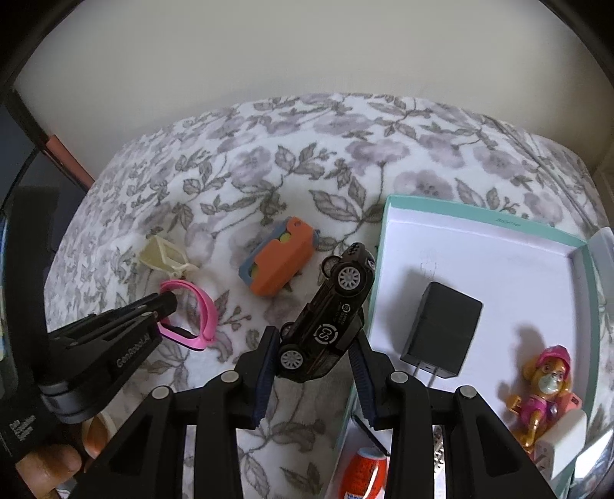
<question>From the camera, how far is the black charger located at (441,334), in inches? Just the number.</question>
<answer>4.8</answer>
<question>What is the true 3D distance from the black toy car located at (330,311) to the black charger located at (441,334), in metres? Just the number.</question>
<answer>0.076</answer>
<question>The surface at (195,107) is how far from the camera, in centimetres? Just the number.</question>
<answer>41.3</answer>
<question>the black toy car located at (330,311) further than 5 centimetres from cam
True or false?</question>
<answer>True.</answer>
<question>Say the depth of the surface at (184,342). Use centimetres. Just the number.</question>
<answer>15.5</answer>
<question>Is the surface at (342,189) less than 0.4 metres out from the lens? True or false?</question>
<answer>True.</answer>
